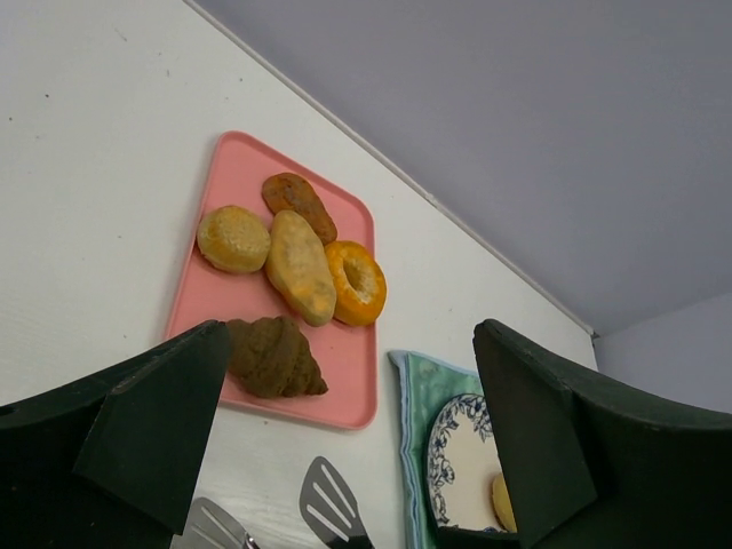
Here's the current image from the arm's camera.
Operator: Tell me if the bread seen at [232, 237] would slide into a 4 centimetres opening without touching the sides.
Robot: no
Operator: Which is farther from the spot the photo was taken from, the green cloth seen at [430, 382] or the pink tray seen at [209, 292]?
Robot: the green cloth
Operator: Which is nearest the camera out of the blue-flowered plate seen at [463, 466] and the bread seen at [232, 237]?
Robot: the bread
